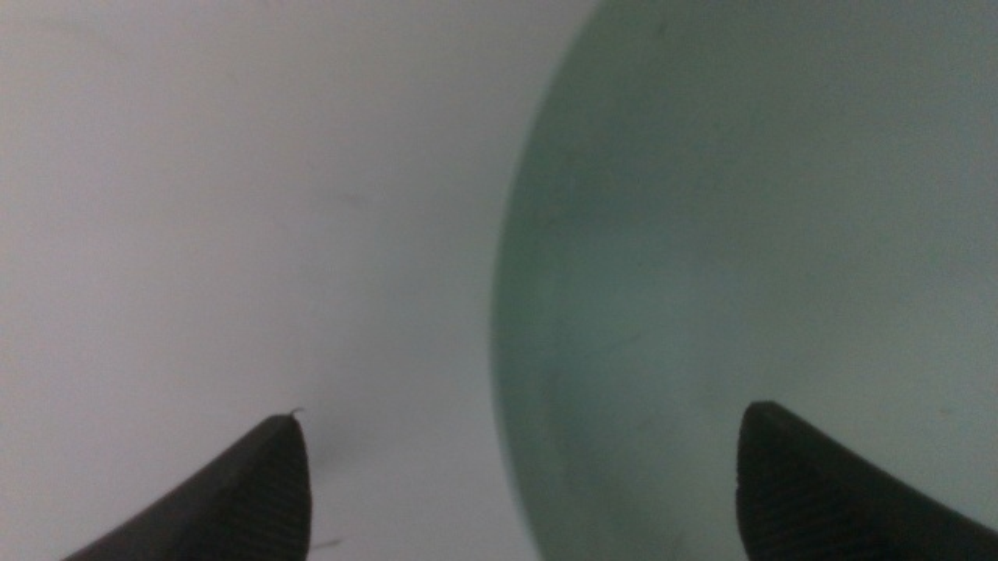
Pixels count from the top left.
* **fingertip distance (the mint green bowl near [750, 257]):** 6.2 cm
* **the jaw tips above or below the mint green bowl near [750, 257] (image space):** below
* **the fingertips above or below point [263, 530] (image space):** above
